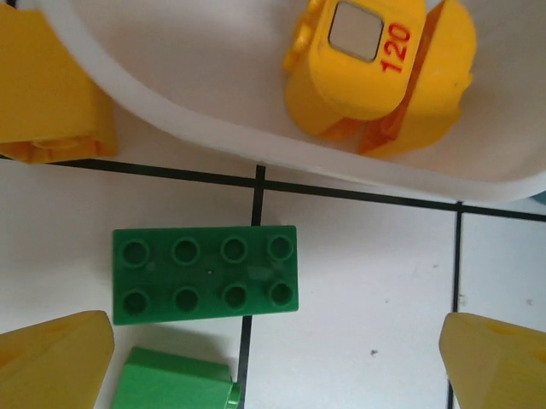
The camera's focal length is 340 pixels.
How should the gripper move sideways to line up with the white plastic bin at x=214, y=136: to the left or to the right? left
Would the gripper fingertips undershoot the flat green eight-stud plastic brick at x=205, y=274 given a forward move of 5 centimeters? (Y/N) N
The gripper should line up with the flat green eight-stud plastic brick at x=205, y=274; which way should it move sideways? left
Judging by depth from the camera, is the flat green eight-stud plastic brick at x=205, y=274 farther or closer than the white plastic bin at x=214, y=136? farther
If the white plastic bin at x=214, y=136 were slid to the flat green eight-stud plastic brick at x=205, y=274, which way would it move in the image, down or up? down
